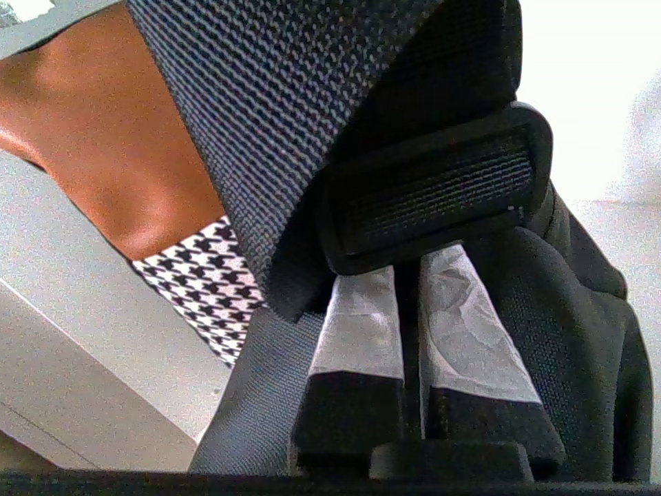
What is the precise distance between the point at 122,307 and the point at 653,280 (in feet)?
1.673

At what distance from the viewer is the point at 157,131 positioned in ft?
1.243

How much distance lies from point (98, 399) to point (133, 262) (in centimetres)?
18.5

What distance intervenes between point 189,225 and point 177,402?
246mm

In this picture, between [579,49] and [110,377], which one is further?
[110,377]

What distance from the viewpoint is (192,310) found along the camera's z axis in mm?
460

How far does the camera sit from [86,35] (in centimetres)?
36.1

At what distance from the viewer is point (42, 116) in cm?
35.4

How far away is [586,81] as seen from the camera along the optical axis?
14.63 inches

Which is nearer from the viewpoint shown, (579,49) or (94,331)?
(579,49)

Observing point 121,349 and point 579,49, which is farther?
point 121,349

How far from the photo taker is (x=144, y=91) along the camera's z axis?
372mm

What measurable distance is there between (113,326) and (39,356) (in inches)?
2.92

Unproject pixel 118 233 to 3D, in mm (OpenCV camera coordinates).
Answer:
(-193, -13, 418)

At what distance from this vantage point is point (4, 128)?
0.345 metres

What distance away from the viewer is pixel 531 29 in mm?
384

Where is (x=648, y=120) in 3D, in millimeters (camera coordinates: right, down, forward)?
(265, -106, 351)

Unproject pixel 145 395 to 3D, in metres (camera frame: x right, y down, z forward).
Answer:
(-0.216, 0.173, 0.530)

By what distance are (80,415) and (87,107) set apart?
33.9 centimetres

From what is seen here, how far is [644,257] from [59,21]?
0.523m

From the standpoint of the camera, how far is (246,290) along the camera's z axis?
1.459ft
